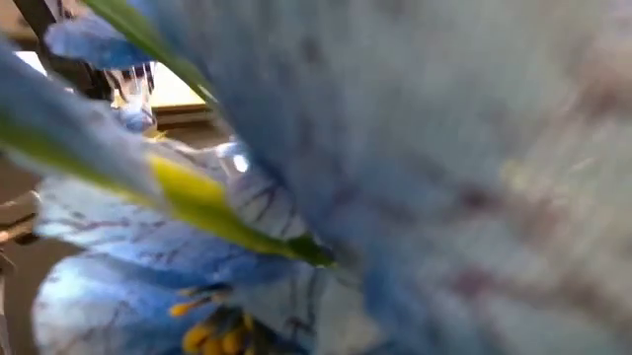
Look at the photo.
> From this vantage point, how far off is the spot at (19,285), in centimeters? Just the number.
34.9
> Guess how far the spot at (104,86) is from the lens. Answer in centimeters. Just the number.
52.5
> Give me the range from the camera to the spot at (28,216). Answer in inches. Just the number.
10.3
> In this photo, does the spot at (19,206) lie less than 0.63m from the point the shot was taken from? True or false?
True
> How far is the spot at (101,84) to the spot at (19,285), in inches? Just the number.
12.7
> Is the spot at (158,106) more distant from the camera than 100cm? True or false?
False
